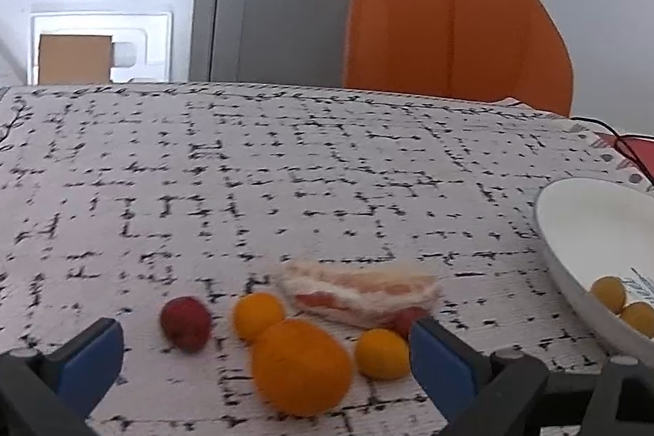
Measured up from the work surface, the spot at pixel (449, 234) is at 0.0 cm.
